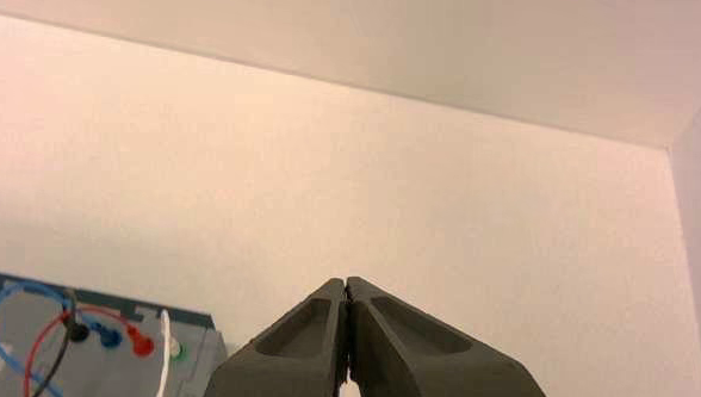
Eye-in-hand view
1. What's the spatial distance between the surface at (595, 365) and the surface at (628, 138)?
277 mm.
2. how far away is the surface at (489, 314) from the camera in this shot
456 mm.
3. Tell me how far into the scene the surface at (628, 138) sits, measured from the camera.
589 mm.
4. From where the camera stands, is the surface at (48, 231) or the surface at (495, 159) closer?
The surface at (48, 231).
5. Which of these is closer to the viewer: the surface at (595, 365) or the surface at (442, 79)?
The surface at (595, 365).
6. Need depth of the surface at (634, 390) from the camera.
432 mm.
7. Let me check the distance from the surface at (634, 390) to the surface at (442, 79).
354 mm.
8. What's the as-the-crow-flies distance from the surface at (48, 231) to the surface at (495, 159)?
461 mm.
